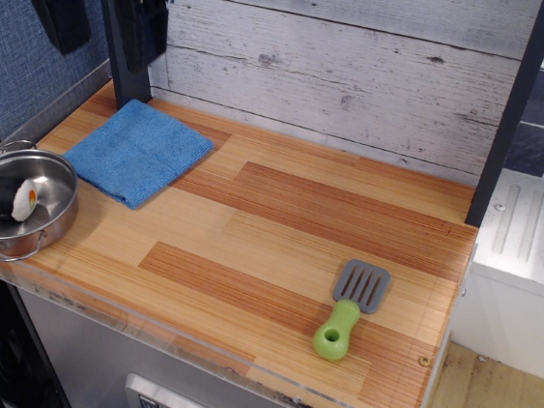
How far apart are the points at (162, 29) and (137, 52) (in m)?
0.02
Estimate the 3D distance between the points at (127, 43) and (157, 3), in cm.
2.9
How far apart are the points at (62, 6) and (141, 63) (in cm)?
6.3
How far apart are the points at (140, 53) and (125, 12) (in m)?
0.02
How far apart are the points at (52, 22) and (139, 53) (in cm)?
6.1
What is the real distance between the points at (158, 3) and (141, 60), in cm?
3.4
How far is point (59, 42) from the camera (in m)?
0.34
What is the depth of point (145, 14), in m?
0.30
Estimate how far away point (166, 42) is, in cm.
32.7
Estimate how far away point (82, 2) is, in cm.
34.6
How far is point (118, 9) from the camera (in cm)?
29.6
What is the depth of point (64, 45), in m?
0.34
